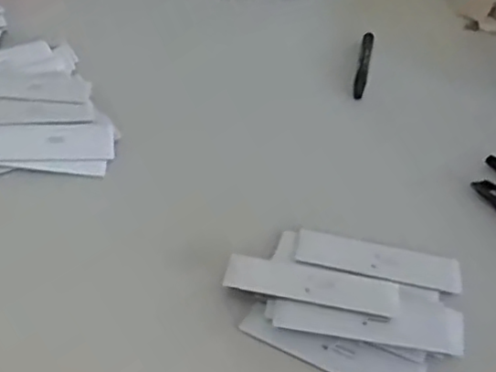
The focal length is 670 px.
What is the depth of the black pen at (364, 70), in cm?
78.4
